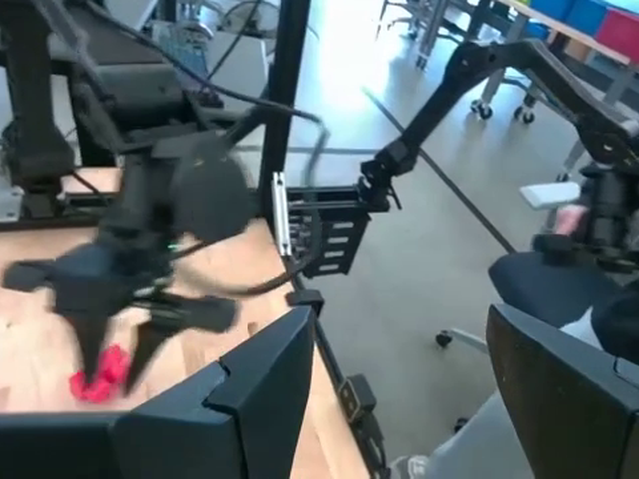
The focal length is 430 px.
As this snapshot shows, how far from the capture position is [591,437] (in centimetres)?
6.2

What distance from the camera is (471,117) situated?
399.6 centimetres

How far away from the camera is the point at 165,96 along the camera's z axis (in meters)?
0.35

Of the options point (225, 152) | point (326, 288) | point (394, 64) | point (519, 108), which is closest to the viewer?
point (225, 152)

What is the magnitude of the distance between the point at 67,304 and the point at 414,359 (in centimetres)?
154.1

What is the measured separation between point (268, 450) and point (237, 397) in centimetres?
1.6

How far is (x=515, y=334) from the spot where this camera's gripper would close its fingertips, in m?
0.03

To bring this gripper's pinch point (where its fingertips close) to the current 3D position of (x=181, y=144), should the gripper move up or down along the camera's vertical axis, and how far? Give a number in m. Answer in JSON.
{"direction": "up", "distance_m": 0.088}

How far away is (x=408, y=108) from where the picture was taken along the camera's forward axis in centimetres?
379.0

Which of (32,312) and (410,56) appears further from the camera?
(410,56)

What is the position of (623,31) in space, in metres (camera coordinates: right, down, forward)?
(1.945, -1.336, 2.584)

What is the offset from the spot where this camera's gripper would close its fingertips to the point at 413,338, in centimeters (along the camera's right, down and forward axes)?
(37.7, 39.8, 167.6)

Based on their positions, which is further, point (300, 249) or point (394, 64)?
point (394, 64)

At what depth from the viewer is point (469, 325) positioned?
6.266 ft

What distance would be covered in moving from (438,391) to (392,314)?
1.285 ft

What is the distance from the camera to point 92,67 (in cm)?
33.0

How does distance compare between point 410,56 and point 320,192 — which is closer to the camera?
point 320,192

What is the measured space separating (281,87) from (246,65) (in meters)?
0.60

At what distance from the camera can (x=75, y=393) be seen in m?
0.52

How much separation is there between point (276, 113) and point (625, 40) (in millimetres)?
2945

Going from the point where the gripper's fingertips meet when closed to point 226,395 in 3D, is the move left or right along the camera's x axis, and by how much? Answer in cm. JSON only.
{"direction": "left", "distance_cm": 3.3}

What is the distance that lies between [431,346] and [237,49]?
4.337ft

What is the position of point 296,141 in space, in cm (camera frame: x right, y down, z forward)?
(-14.6, -63.9, 285.5)

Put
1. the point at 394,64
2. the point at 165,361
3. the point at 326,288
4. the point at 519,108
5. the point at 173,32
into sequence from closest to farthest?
the point at 165,361, the point at 173,32, the point at 326,288, the point at 519,108, the point at 394,64

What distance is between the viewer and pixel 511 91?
161.92 inches

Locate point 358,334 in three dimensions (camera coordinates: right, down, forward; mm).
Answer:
(163, 389, 1752)

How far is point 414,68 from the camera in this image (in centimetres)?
470.4
